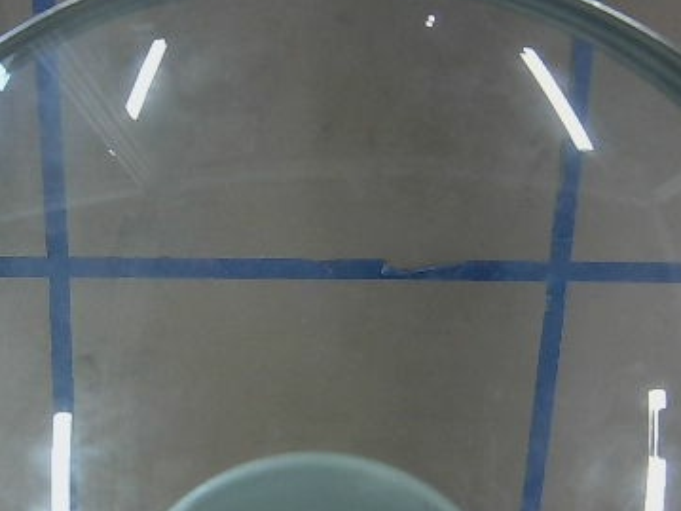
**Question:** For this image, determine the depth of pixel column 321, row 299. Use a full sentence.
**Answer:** Relative to the camera, pixel column 321, row 299 sits at a depth of 418 mm.

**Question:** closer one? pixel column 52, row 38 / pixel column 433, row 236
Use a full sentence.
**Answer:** Between pixel column 52, row 38 and pixel column 433, row 236, the one closer to the camera is pixel column 52, row 38.

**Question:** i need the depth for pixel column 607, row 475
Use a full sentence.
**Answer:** Pixel column 607, row 475 has a depth from the camera of 455 mm.

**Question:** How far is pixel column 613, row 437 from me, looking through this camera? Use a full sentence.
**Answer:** The estimated depth of pixel column 613, row 437 from the camera is 450 mm.

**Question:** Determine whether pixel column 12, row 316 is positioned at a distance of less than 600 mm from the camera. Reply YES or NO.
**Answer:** YES

